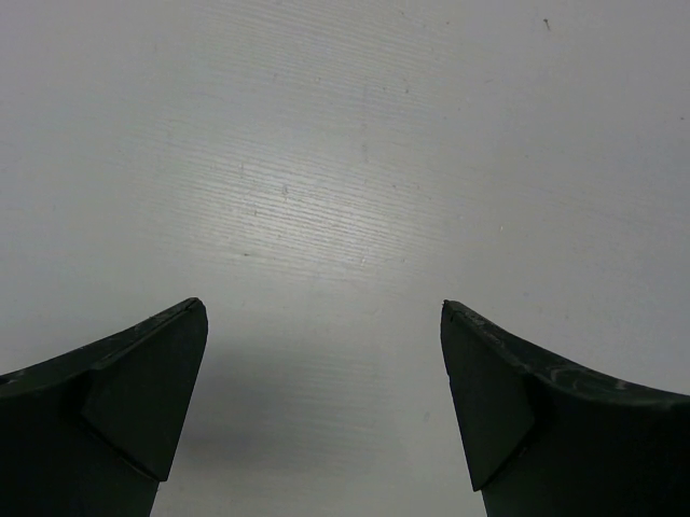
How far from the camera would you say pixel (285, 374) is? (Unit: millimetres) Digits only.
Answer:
286
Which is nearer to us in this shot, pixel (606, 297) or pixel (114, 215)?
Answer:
pixel (114, 215)
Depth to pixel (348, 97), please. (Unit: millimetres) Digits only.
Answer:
305
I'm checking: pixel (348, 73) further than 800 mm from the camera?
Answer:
no
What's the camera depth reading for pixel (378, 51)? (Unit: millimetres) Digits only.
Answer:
311
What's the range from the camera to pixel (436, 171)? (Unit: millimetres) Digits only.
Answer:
316
